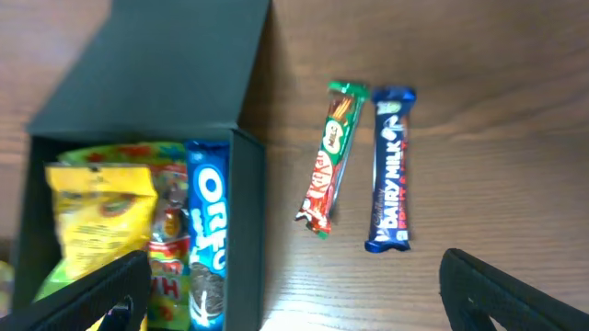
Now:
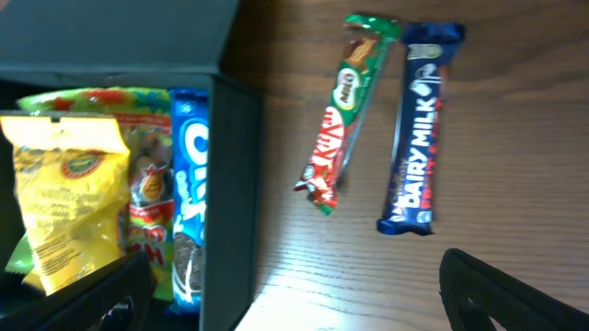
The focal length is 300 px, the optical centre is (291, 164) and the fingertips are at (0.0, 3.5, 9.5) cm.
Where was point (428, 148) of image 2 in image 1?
[399, 179]
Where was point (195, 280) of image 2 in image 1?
[210, 305]
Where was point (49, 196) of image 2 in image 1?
[87, 232]
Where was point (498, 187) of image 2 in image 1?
[457, 208]
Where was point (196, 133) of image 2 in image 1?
[207, 176]
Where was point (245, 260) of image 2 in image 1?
[254, 287]
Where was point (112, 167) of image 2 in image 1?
[142, 208]
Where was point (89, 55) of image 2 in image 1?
[130, 117]
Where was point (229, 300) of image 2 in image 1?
[243, 319]
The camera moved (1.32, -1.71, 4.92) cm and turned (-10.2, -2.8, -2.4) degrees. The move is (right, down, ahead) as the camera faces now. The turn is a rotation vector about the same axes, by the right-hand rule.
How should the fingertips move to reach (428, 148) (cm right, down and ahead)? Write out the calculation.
Same point in image 1: (399, 179)
Lens distortion: small
Without the rotation = (399, 179) rotated by (10.2, 2.8, 2.4) degrees = (417, 130)
Disparity in y = 130 − 148 = -18 px
Pixels from centre = 130 − 164 = -34 px
Depth = (focal length × move down − pixels from centre × move ahead) ÷ disparity = (300 × (-1.71) − (-34) × 4.92) ÷ (-18) = (-513 − (-167.28)) ÷ (-18) = -345.72 ÷ (-18) = 19.2 cm
Right of the camera = (x − centre x) × depth ÷ focal length = (428 − 291) × 19.2 ÷ 300 = 8.8 cm
Down from the camera = (y − centre y) × depth ÷ focal length = (148 − 164) × 19.2 ÷ 300 = -1.0 cm
From the fingertips = (right, down, depth) − fingertips = (8.8, -1.0, 19.2) − (0.0, 3.5, 9.5) = (8.8, -4.5, 9.7) cm
Between the fingers? no
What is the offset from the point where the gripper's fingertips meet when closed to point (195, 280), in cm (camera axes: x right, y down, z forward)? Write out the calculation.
Same point in image 1: (210, 305)
Lens distortion: small
Without the rotation = (210, 305) rotated by (10.2, 2.8, 2.4) degrees = (226, 240)
Disparity in y = 240 − 280 = -40 px
Pixels from centre = 240 − 164 = 76 px
Depth = (focal length × move down − pixels from centre × move ahead) ÷ disparity = (300 × (-1.71) − 76 × 4.92) ÷ (-40) = (-513 − 373.92) ÷ (-40) = -886.92 ÷ (-40) = 22.2 cm
Right of the camera ≈ -7.2 cm
Down from the camera ≈ 8.7 cm
From the fingertips = (right, down, depth) − fingertips = (-7.2, 8.7, 22.2) − (0.0, 3.5, 9.5) = (-7.2, 5.2, 12.7) cm
Between the fingers? no
